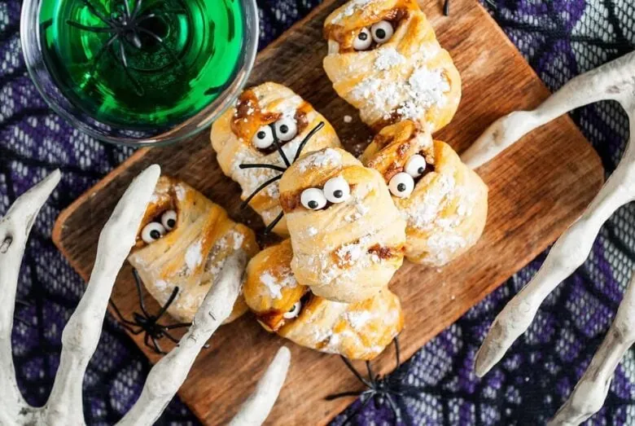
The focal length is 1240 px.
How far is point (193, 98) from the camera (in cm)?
51.5
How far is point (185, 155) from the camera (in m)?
0.552
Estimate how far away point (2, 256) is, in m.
0.507
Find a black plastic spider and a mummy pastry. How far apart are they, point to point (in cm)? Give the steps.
Black plastic spider: at (278, 169), depth ≈ 52.3 cm
Mummy pastry: at (318, 311), depth ≈ 52.9 cm
Difference across the image ≈ 6.3 cm
Depth difference = 52.9 − 52.3 = 0.6 cm
Distance = √(difference across the image² + depth difference²) = √(6.3² + 0.6²) = 6.3 cm
